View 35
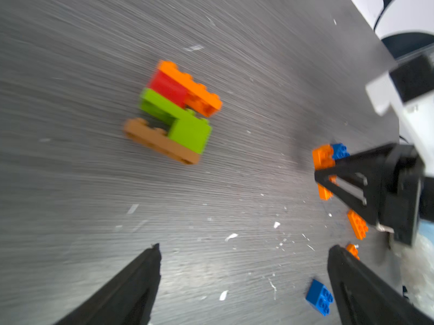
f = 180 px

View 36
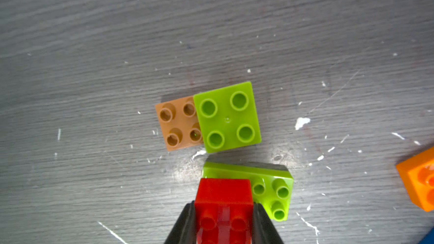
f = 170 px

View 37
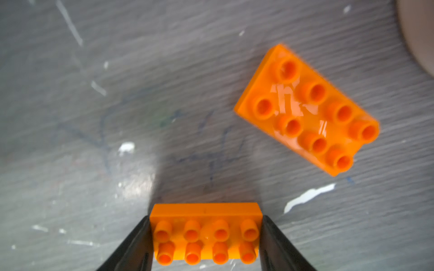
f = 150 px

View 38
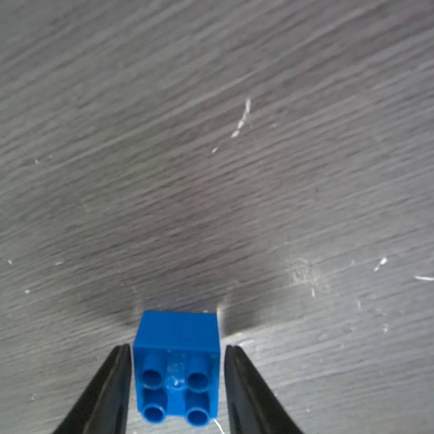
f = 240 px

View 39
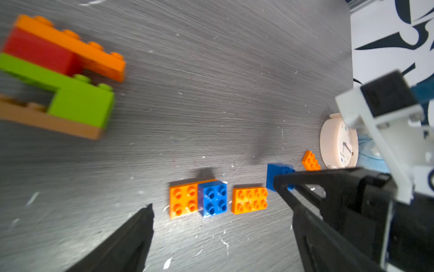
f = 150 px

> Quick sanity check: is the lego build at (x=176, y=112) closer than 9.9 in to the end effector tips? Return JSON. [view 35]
{"value": true}
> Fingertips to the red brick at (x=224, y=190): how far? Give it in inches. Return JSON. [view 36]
{"value_in": 0.5}
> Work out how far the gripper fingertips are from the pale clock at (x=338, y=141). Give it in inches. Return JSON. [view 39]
{"value_in": 14.6}
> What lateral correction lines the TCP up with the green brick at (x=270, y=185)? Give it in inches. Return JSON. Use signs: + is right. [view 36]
{"right_in": 1.0}
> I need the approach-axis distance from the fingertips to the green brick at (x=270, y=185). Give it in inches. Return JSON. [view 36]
{"value_in": 0.7}
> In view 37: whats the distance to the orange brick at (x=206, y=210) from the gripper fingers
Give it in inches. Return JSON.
{"value_in": 0.6}
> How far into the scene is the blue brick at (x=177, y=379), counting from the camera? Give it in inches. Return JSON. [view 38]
{"value_in": 3.4}
